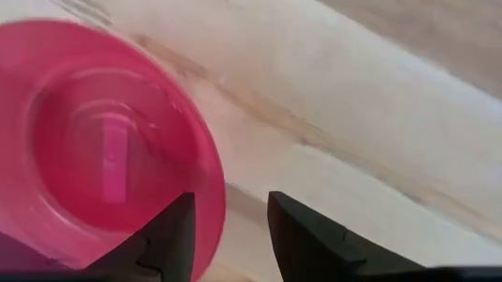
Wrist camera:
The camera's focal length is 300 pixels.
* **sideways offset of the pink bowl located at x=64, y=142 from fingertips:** left 8.7 centimeters
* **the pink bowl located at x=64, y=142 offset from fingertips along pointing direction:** 5.6 centimeters
